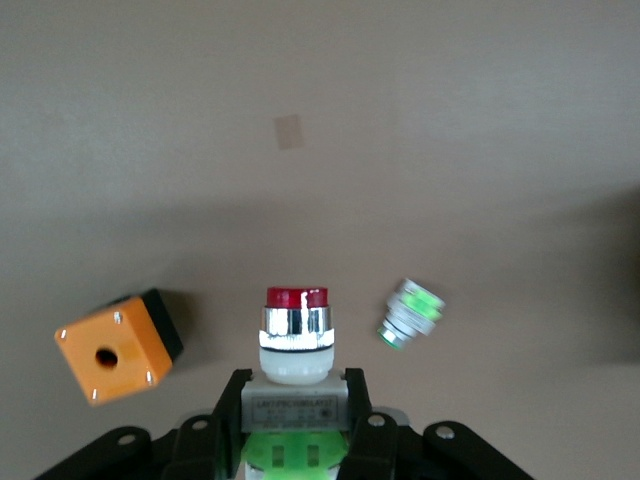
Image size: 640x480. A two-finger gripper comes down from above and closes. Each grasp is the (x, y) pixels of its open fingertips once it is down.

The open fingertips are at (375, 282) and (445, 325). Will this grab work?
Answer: Yes

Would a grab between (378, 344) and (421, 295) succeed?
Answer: No

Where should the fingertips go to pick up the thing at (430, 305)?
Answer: [[378, 292], [431, 329]]

